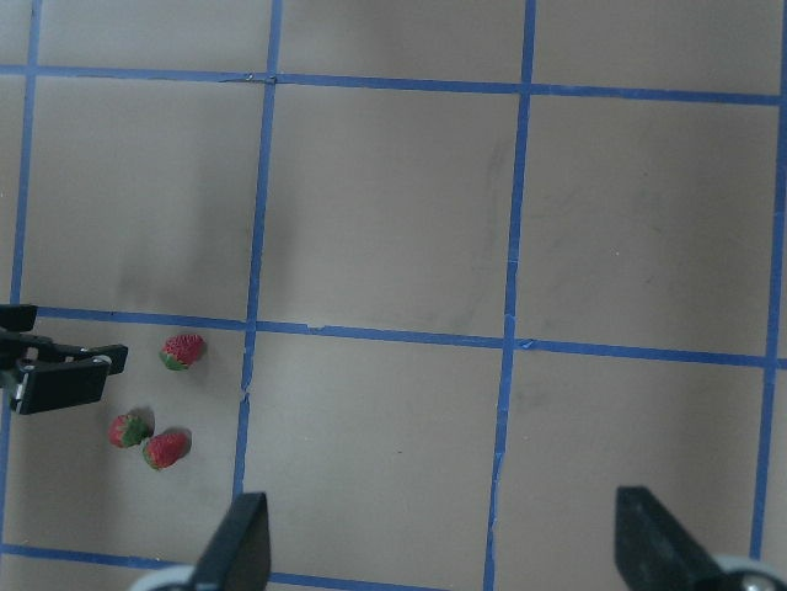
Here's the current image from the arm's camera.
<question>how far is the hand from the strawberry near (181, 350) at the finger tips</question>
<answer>41.6 cm</answer>
